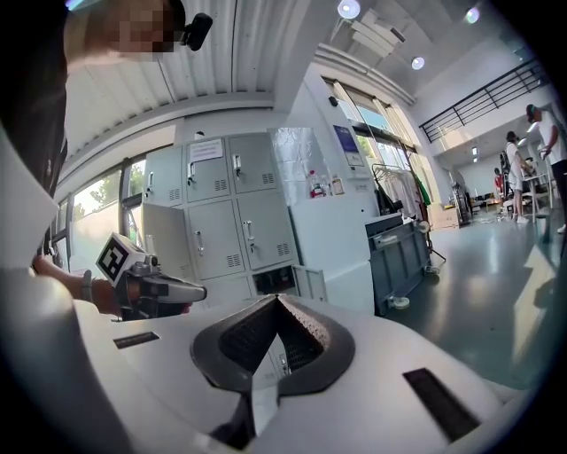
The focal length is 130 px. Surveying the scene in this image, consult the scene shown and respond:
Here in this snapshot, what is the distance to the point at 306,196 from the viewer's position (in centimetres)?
95.5

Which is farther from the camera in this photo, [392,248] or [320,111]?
[320,111]

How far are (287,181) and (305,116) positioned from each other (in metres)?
1.356

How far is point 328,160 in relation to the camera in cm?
150.3

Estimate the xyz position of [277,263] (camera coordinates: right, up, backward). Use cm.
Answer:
(-2.6, -21.8, -77.1)

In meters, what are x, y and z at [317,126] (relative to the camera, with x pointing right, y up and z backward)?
(0.484, 1.372, -1.547)

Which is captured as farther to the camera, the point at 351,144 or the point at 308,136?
the point at 351,144

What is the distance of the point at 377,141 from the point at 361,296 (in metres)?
3.449

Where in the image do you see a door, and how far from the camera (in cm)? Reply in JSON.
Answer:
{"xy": [310, 282], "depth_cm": 65.5}

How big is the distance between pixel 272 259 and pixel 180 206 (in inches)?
24.61

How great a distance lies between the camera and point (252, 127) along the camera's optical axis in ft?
4.217

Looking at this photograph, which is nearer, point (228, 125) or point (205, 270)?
point (205, 270)

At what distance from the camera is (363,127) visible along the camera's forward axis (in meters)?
2.308

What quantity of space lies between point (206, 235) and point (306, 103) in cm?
224.7

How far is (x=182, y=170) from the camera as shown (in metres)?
0.682

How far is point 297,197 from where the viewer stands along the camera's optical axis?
0.932 meters

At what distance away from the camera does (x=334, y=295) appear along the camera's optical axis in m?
0.757

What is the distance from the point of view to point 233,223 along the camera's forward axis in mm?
736
